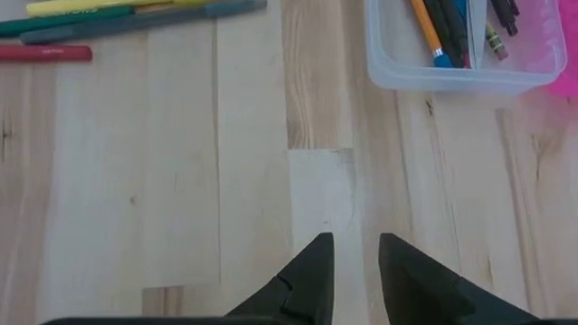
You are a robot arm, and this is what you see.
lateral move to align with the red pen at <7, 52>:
Left: 8 inches
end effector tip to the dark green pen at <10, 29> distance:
10 inches
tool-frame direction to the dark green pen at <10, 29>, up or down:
Up
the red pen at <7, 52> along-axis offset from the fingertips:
5 inches
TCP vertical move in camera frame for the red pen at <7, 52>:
Up
